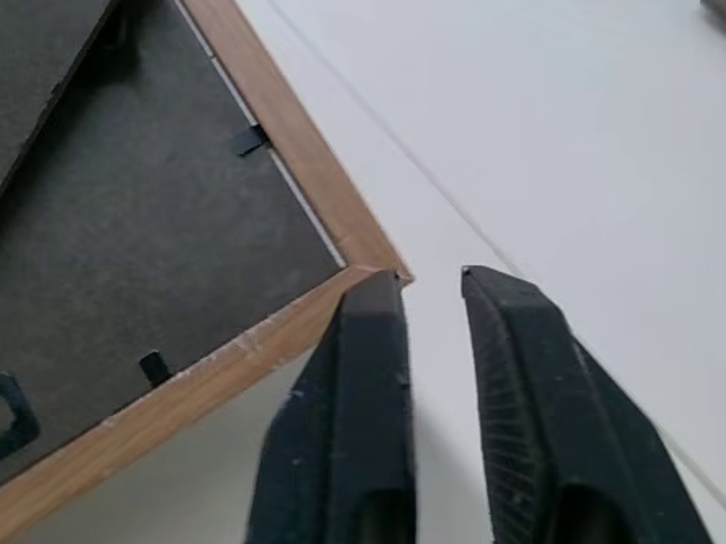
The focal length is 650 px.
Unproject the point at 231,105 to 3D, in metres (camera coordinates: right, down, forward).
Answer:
(-0.029, -0.037, 0.142)

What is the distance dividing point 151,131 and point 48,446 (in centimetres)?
6.9

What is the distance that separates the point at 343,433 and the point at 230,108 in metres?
0.10

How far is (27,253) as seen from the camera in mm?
141

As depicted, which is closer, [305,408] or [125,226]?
[305,408]

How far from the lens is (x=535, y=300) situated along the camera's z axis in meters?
0.08

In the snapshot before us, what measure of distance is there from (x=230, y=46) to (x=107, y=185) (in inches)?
1.64

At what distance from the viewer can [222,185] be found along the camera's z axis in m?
0.14

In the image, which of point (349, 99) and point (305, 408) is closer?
point (305, 408)

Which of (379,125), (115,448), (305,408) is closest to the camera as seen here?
(305,408)

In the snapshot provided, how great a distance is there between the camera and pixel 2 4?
0.15 metres

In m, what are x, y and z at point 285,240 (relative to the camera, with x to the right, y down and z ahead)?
(-0.016, -0.007, 0.132)

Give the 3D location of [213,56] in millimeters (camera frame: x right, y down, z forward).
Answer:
(-34, -50, 146)

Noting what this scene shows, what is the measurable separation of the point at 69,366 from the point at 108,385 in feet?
0.03

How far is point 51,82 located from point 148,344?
0.215 ft

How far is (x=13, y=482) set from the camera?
0.13 m

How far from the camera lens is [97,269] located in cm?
13.8

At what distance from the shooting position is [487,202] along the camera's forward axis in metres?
0.30

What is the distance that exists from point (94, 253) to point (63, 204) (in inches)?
0.58

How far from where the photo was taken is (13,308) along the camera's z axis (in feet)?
0.45

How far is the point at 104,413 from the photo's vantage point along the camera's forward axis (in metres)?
0.13

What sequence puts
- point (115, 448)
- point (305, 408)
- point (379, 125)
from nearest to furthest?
1. point (305, 408)
2. point (115, 448)
3. point (379, 125)
